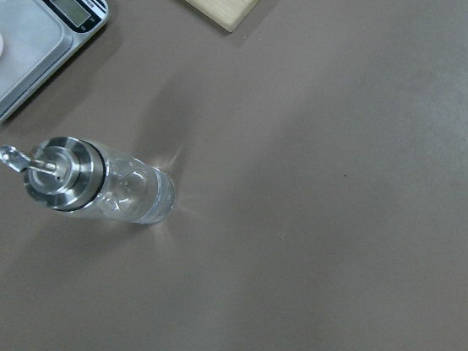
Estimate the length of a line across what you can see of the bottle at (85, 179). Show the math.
Actual size ≈ 5.8 cm
Edge pixels: (78, 217), (93, 142)
Apparent size = √((93 - 78)² + (217 - 142)²) = 76 px
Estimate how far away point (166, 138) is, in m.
0.44
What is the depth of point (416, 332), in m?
0.38
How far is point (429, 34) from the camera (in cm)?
43.8
